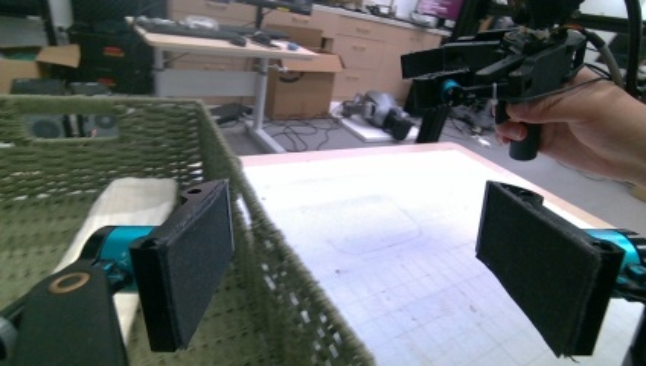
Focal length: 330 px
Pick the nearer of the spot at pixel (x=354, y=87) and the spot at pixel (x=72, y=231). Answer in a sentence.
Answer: The nearer one is the spot at pixel (x=72, y=231).
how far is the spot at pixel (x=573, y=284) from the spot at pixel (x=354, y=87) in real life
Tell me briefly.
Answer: ~126.4 inches
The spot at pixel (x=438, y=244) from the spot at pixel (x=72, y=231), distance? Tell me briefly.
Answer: About 16.5 inches apart.
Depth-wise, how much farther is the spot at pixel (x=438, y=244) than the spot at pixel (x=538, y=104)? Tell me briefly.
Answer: Something like 7.1 inches.
